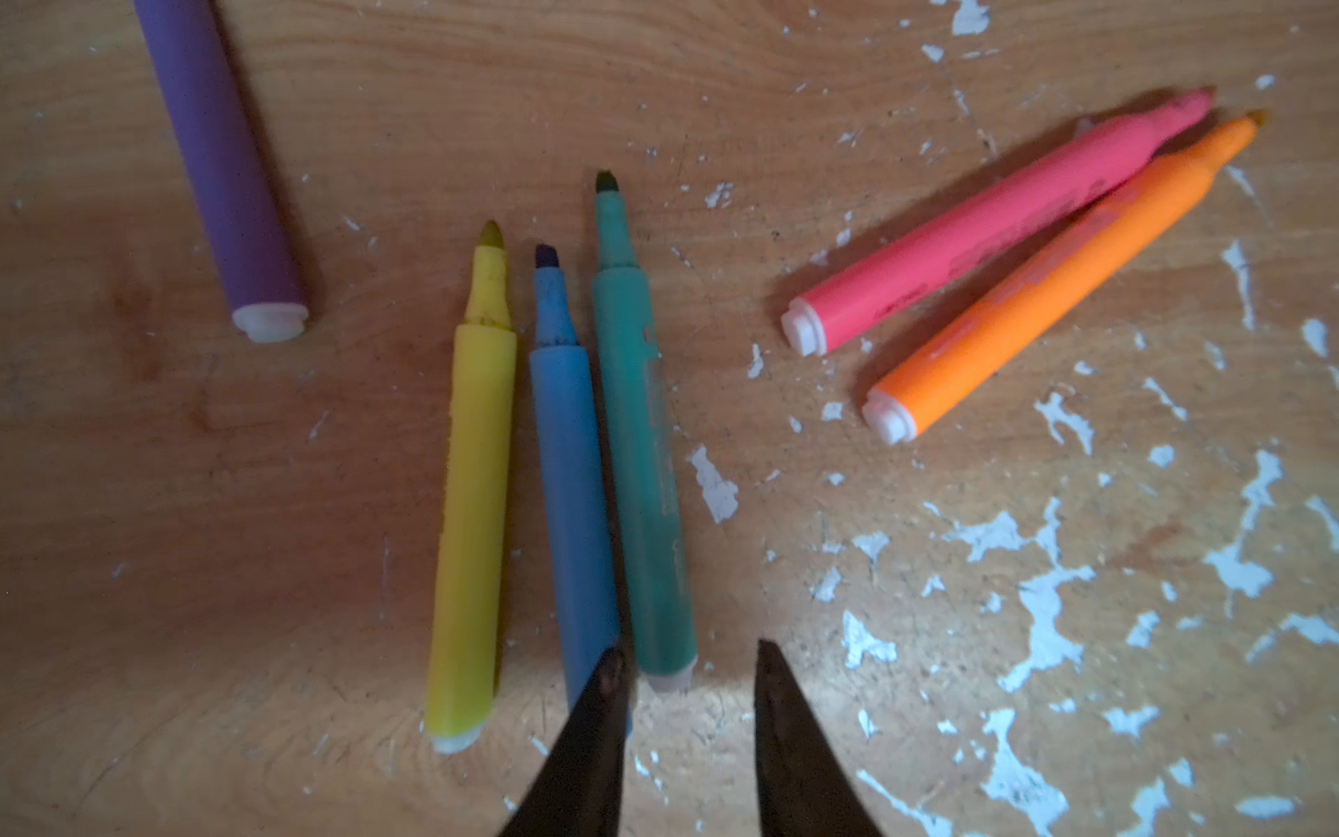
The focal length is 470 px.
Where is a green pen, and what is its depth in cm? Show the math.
Position in the image: (625, 321)
Endpoints: (609, 434), (669, 427)
Apparent size = sqrt((669 - 609)^2 + (434 - 427)^2) = 60 px
Actual size: about 1.5 cm
Distance = focal length * actual size / apparent size = 470 * 1.5 / 60 = 11.8 cm
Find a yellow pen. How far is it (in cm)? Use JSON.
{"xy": [462, 652], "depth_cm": 11.6}
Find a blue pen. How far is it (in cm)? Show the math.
Position in the image: (560, 364)
Endpoints: (542, 477), (601, 470)
Apparent size = sqrt((601 - 542)^2 + (477 - 470)^2) = 59 px
Actual size: about 1.5 cm
Distance = focal length * actual size / apparent size = 470 * 1.5 / 59 = 11.9 cm
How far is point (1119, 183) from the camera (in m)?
0.12
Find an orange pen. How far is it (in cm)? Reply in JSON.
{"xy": [1095, 248], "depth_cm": 11.6}
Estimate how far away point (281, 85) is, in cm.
13.2
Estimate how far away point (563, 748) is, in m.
0.07
